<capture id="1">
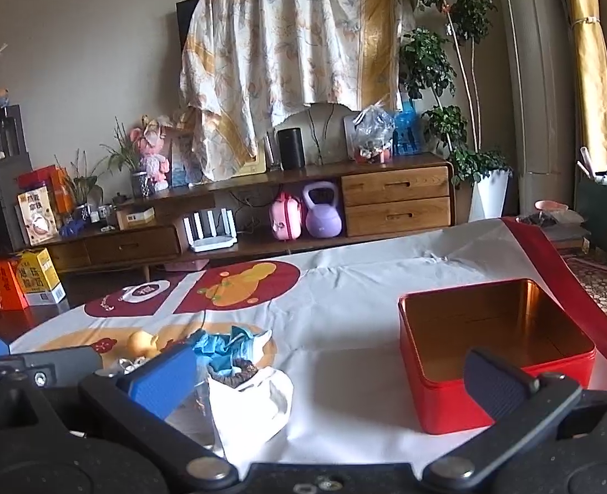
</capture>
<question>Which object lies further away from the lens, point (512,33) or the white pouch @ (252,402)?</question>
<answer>point (512,33)</answer>
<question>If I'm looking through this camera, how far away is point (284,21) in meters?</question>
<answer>1.87</answer>
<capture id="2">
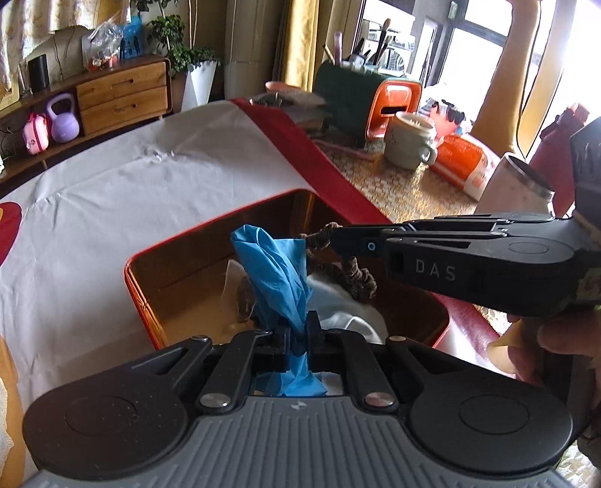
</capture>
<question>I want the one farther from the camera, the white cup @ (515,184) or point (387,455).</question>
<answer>white cup @ (515,184)</answer>
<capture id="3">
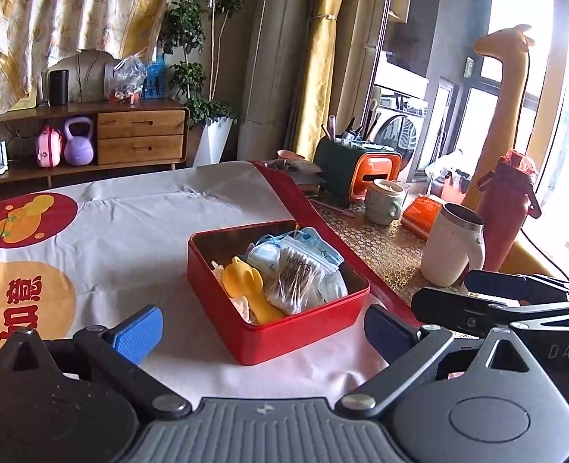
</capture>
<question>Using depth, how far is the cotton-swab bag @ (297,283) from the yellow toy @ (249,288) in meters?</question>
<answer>0.05</answer>
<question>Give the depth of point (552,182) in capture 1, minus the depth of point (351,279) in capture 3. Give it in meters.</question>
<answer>1.26</answer>
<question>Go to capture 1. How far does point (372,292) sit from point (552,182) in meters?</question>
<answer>1.52</answer>
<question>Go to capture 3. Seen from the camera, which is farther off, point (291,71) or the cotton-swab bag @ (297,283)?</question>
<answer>point (291,71)</answer>
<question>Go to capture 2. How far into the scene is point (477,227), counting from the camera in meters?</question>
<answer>0.14</answer>
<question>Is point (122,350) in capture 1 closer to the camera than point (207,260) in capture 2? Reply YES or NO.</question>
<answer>NO</answer>
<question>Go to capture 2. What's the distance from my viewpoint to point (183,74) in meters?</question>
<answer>1.23</answer>
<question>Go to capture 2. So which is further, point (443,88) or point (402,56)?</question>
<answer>point (443,88)</answer>
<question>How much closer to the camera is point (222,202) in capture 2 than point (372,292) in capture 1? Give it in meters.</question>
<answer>0.33</answer>
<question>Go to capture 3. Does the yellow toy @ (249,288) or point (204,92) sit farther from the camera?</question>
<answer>point (204,92)</answer>
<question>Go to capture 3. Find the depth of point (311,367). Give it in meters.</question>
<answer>0.34</answer>
